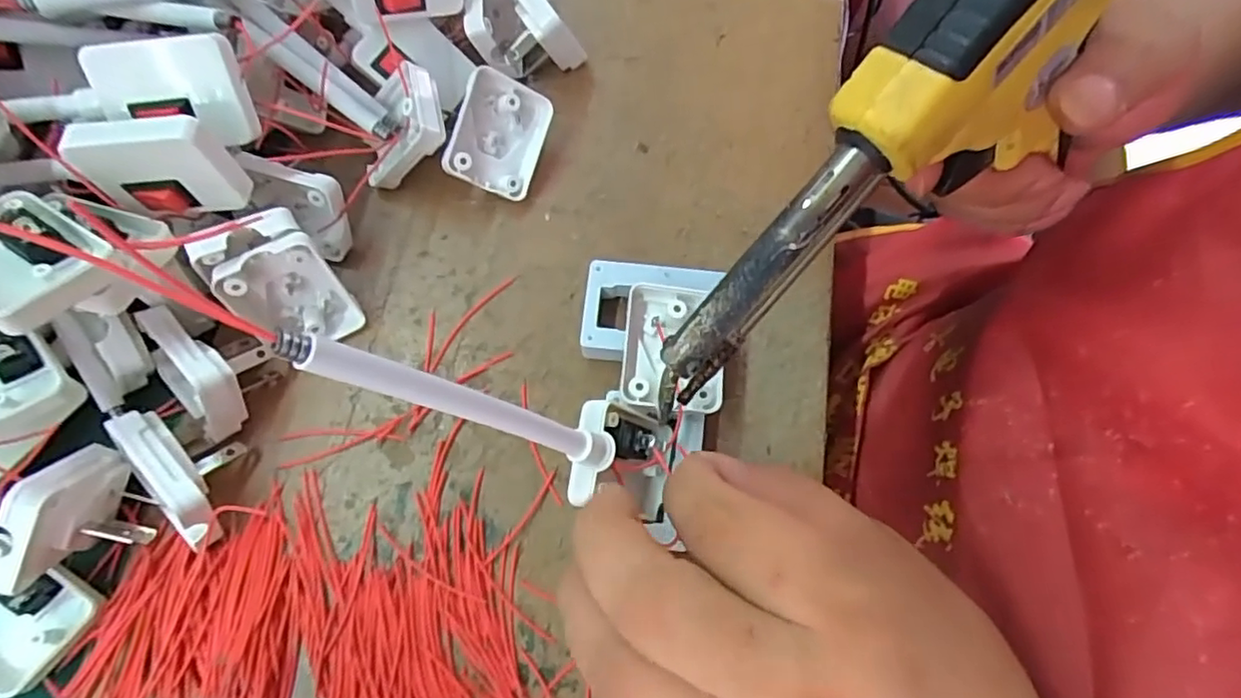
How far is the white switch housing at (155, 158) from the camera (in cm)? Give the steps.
Opposite edges: (68, 163), (237, 160)
Real span ≈ 6.1 cm
Span in pixels = √((237 − 68)² + (163 − 160)²) = 169 px
Focal length ≈ 630 px
Depth = focal length × real span / span in pixels = 630 × 6.1 / 169 = 22.7 cm
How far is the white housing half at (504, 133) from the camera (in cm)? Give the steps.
Opposite edges: (517, 81), (480, 188)
Real span ≈ 5.1 cm
Span in pixels = √((517 − 480)² + (188 − 81)²) = 113 px
Depth = focal length × real span / span in pixels = 630 × 5.1 / 113 = 28.4 cm
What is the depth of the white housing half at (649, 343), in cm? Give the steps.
Opposite edges: (654, 284), (654, 411)
Real span ≈ 4.9 cm
Span in pixels = 411 − 284 = 127 px
Depth = focal length × real span / span in pixels = 630 × 4.9 / 127 = 24.3 cm
